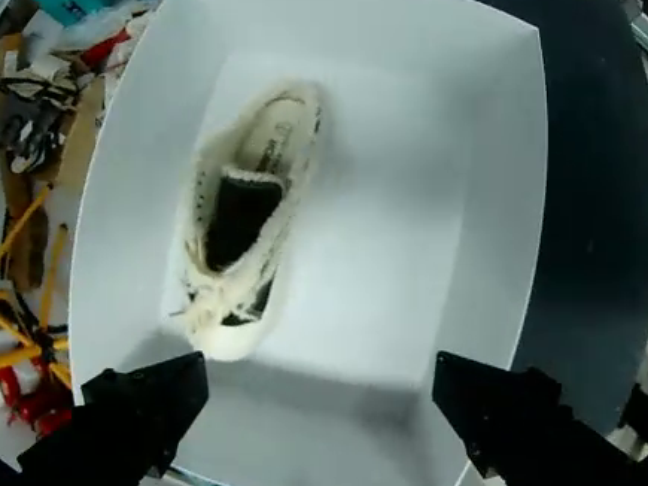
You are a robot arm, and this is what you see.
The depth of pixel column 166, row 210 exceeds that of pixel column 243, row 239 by 0.052 meters.
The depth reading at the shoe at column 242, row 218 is 0.234 meters.
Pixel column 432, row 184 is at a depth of 0.295 meters.
